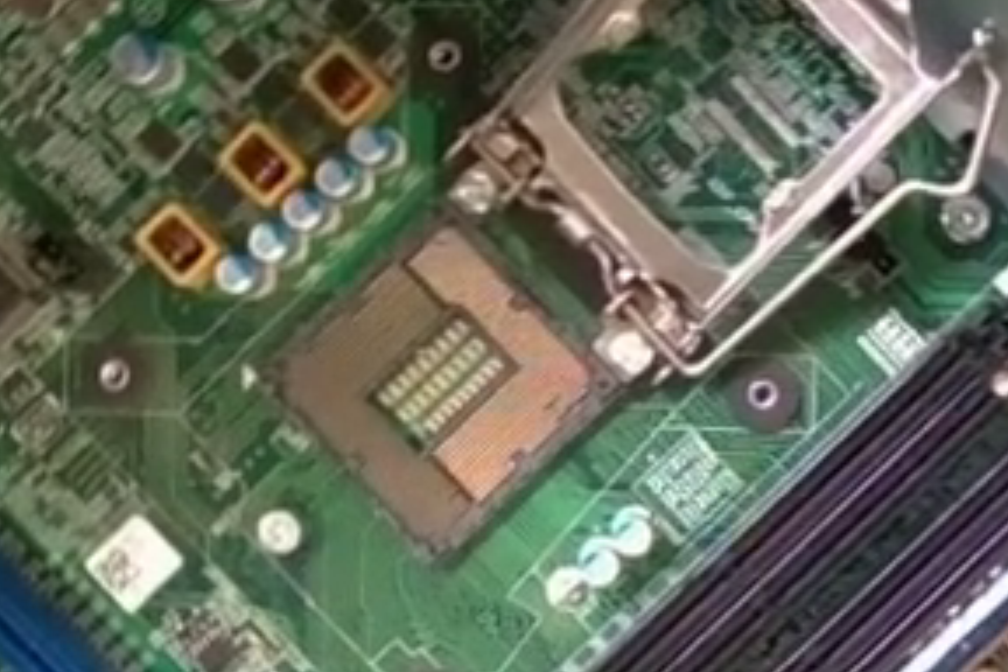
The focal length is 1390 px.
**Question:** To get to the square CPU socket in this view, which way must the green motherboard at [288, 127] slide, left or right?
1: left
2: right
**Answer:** 2

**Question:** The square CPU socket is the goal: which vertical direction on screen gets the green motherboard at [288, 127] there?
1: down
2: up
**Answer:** 1

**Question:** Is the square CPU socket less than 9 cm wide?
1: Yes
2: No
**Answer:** 1

